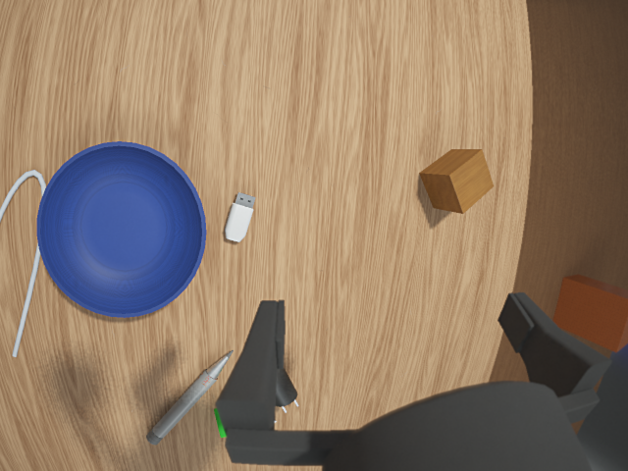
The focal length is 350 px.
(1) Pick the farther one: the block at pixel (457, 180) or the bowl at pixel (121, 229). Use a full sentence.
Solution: Looking at the block at pixel (457, 180) and the bowl at pixel (121, 229), the one further back is the block.
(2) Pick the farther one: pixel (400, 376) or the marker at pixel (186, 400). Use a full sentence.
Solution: Looking at pixel (400, 376) and the marker at pixel (186, 400), the one further back is pixel (400, 376).
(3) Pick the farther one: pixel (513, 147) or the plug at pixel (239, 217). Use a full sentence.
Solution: Looking at pixel (513, 147) and the plug at pixel (239, 217), the one further back is pixel (513, 147).
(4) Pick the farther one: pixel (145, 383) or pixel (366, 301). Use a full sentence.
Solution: Looking at pixel (145, 383) and pixel (366, 301), the one further back is pixel (366, 301).
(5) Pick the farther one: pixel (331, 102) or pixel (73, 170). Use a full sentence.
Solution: Looking at pixel (331, 102) and pixel (73, 170), the one further back is pixel (331, 102).
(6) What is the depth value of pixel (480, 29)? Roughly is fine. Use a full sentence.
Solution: Along the camera's viewing axis, pixel (480, 29) is 331mm out.
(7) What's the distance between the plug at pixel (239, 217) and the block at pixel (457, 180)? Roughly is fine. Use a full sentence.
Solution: The vector from the plug at pixel (239, 217) to the block at pixel (457, 180) has a length of 189mm.
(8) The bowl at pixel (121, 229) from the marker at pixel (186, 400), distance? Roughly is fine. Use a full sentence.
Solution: The bowl at pixel (121, 229) and the marker at pixel (186, 400) sit about 155mm from each other.
